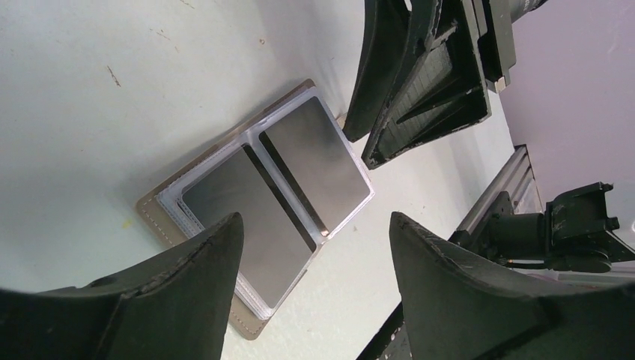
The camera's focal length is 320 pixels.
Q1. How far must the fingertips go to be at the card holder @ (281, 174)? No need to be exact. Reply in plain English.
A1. Measured at the fingertips, my distance to the card holder @ (281, 174) is 7 cm.

